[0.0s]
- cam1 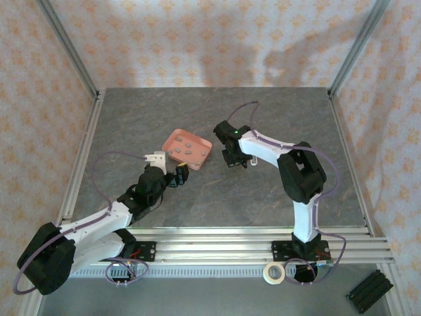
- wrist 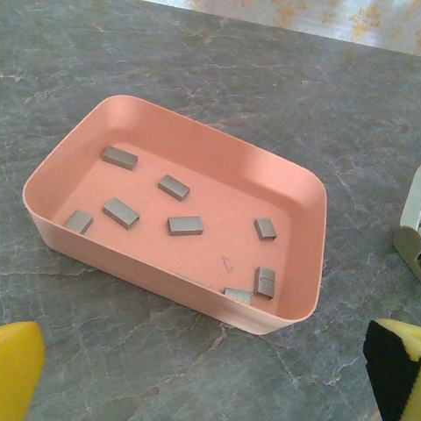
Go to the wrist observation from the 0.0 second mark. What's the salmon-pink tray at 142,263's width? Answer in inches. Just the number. 7.2
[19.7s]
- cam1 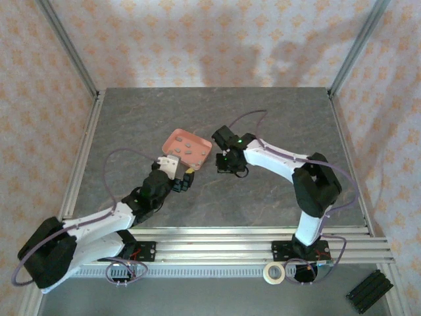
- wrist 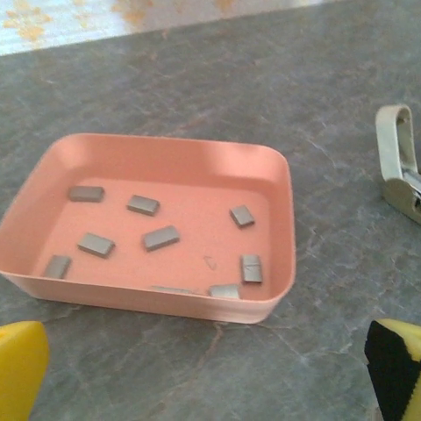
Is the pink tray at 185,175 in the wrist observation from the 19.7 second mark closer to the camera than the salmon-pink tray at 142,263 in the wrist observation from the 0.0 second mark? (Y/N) N
